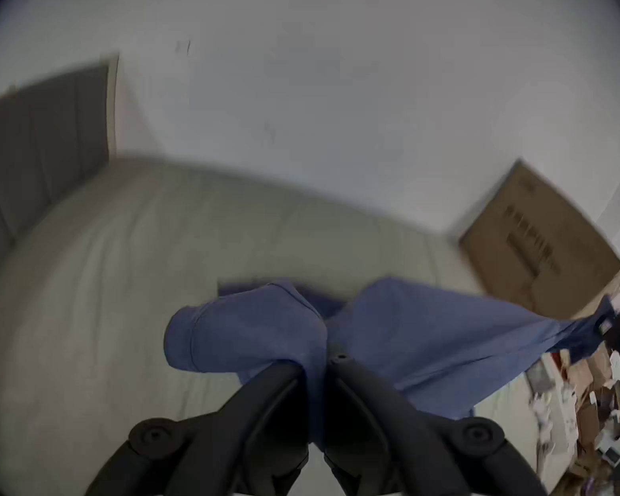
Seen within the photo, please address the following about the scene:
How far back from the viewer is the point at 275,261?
463 millimetres

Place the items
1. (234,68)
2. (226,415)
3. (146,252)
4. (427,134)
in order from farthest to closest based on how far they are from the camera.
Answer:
(427,134)
(234,68)
(146,252)
(226,415)

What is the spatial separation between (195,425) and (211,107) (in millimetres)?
744

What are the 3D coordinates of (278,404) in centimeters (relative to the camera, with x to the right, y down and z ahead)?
(-1.1, 5.3, 6.5)

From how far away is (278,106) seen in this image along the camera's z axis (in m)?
0.572

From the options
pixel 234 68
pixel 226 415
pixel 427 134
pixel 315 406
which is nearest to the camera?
pixel 226 415

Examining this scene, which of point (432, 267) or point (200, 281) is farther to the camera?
point (432, 267)

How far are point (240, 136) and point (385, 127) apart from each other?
17.59 inches

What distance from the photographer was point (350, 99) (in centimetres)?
55.6

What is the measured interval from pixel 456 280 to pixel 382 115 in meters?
0.584

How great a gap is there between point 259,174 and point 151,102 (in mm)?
458

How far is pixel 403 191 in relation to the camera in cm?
76.4

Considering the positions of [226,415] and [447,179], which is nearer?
[226,415]

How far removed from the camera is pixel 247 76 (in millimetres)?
503

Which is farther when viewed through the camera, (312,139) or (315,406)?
(312,139)

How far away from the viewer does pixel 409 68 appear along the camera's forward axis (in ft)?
1.552

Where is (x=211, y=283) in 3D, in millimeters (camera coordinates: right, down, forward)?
(-176, 62, 377)

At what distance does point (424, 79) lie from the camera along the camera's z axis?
19.33 inches

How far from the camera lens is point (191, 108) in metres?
0.552

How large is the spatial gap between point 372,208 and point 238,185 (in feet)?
1.580

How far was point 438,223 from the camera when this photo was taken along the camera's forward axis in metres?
0.866

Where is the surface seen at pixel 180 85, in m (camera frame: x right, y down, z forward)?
(-0.391, -0.490, 0.495)

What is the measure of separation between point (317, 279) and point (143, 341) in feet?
1.121
